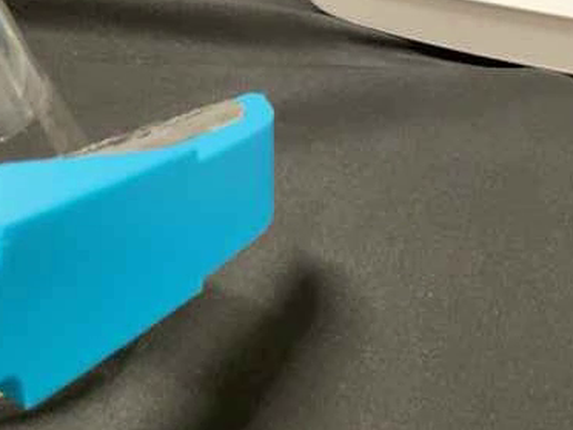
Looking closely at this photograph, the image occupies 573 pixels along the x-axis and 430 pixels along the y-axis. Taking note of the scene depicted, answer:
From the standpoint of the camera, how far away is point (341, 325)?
0.198 meters

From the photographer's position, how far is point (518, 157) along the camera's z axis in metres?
0.263

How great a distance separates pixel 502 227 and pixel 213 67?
14.6 cm

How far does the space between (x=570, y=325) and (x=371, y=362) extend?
64mm

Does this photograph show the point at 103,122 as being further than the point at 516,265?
Yes

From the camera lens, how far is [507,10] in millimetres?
301

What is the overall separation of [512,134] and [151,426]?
18.4 centimetres

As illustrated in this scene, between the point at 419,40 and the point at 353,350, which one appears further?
the point at 419,40

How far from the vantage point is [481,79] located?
305 millimetres

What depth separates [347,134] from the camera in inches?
10.55

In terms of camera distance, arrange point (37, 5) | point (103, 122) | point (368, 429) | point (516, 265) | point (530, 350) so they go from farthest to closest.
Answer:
point (37, 5) > point (103, 122) > point (516, 265) > point (530, 350) > point (368, 429)

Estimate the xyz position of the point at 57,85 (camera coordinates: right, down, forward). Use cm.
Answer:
(-9.6, -5.4, 28.3)

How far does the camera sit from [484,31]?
1.016ft

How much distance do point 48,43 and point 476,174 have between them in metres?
0.200

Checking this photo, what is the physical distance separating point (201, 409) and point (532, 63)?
229mm

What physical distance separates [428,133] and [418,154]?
0.016 metres

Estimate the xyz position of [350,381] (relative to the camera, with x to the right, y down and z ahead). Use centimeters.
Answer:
(1.8, 4.6, 18.4)

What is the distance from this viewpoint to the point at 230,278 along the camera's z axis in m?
0.209

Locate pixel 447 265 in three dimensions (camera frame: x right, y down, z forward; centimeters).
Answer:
(5.2, 1.7, 21.8)

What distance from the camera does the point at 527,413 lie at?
18.1cm

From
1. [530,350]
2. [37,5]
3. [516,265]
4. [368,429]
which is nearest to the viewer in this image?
[368,429]

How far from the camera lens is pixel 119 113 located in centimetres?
27.0

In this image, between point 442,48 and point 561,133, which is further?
point 442,48
